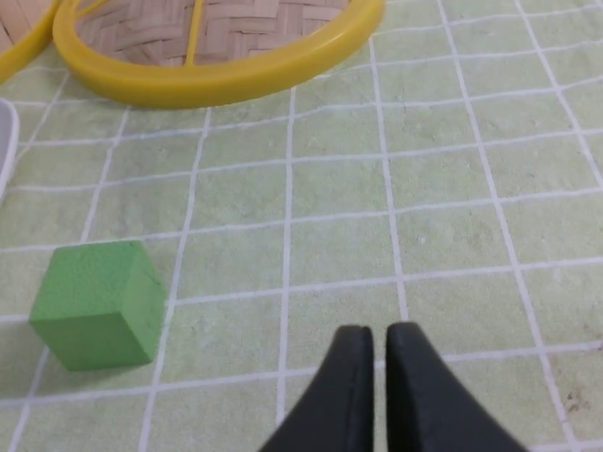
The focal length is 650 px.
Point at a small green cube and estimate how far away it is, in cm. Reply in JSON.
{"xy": [100, 302], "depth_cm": 23.7}
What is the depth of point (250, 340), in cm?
26.1
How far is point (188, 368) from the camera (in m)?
0.255
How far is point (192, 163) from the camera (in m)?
0.343
